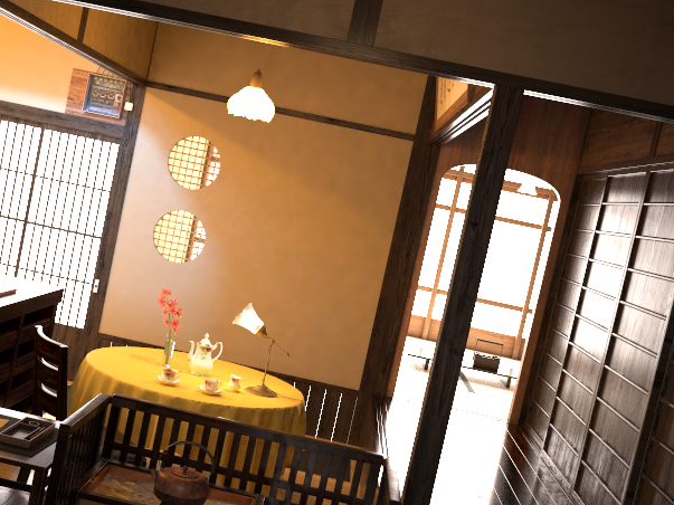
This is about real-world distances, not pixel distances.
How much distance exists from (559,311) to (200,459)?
170 inches

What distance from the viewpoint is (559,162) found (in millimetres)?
7732

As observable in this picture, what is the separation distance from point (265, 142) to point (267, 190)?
38 cm

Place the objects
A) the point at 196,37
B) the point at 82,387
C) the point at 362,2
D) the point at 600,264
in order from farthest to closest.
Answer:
the point at 196,37 > the point at 600,264 > the point at 82,387 > the point at 362,2

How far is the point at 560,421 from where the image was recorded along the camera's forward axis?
6642 mm

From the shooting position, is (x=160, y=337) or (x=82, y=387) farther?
(x=160, y=337)

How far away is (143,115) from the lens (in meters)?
7.78

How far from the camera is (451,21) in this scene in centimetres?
386

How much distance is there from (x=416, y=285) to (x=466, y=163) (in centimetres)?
102

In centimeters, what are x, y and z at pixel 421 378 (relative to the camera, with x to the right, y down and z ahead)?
(77, 115, 913)

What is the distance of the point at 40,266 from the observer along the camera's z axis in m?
9.69

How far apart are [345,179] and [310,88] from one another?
0.76 metres

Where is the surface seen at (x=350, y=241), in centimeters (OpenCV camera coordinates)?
(10, -8, 780)

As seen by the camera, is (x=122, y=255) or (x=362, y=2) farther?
(x=122, y=255)

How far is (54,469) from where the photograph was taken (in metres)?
3.35

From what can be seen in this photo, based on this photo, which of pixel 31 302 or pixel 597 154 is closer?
pixel 31 302

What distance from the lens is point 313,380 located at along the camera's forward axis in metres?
7.85

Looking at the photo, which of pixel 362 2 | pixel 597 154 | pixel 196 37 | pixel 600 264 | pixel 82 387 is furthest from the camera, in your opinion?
pixel 196 37

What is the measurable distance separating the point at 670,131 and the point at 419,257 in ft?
8.49

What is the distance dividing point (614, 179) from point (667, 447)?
95.3 inches

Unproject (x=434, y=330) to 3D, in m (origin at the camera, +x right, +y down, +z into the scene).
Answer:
(1.17, 0.94, 12.06)

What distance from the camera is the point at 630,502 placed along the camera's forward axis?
4.97 meters

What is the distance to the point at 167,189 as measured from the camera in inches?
307
